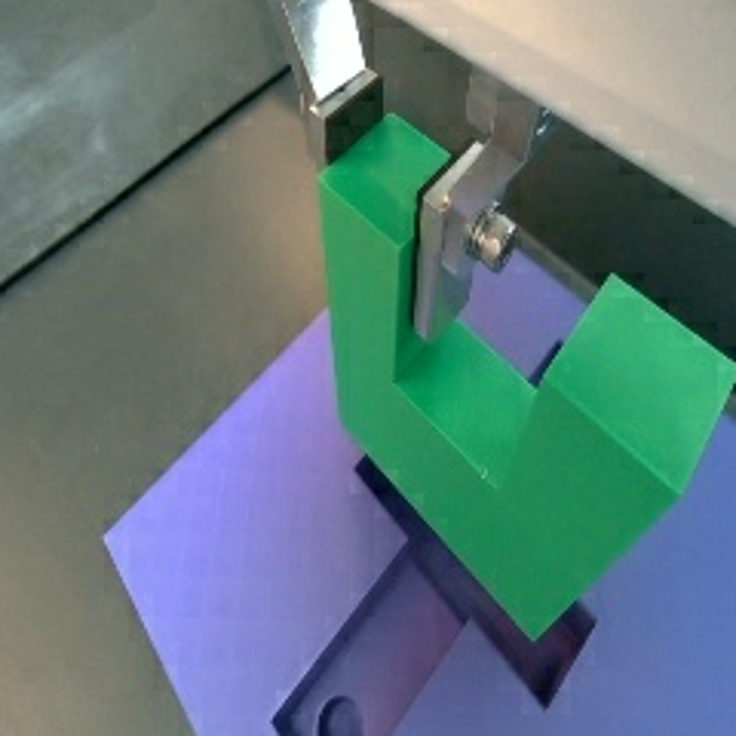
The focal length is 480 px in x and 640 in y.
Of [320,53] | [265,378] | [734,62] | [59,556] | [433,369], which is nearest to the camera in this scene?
[734,62]

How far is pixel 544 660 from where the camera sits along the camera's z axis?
0.694 feet

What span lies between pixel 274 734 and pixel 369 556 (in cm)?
6.1

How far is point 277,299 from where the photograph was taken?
33.6cm

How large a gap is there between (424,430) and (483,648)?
76 mm

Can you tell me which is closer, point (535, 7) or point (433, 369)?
point (535, 7)

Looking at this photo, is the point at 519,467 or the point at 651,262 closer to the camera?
the point at 519,467

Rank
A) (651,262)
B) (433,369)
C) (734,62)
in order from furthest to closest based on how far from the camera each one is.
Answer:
(651,262) > (433,369) > (734,62)

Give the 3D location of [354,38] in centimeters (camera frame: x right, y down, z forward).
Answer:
(-0.4, -6.6, 12.7)

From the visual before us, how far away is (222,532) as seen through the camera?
211 mm

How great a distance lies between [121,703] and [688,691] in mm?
249

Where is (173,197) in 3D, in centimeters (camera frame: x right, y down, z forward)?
(-16.0, -10.5, 39.0)

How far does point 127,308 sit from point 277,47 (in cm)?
23.7

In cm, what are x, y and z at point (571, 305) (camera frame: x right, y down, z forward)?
(10.6, -2.5, 24.8)

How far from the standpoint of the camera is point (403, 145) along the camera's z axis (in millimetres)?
133

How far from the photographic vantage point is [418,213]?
12.0 cm

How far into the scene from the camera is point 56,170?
37.1 centimetres

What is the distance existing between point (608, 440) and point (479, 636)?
110 millimetres

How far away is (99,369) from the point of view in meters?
0.32

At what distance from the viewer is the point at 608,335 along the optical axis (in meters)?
0.10

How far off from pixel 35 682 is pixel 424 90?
41.1cm

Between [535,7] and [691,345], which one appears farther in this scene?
[691,345]

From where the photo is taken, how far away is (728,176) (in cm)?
6.1
